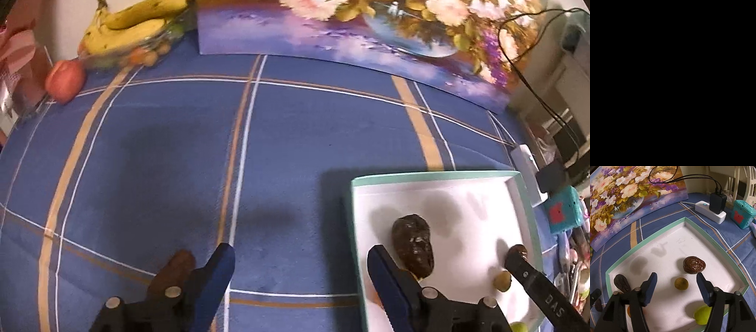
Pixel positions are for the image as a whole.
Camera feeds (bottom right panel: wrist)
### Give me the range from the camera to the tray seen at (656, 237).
19.8 cm.

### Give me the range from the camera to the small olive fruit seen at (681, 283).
13.4 cm.

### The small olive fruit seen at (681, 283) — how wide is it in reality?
2.6 cm.

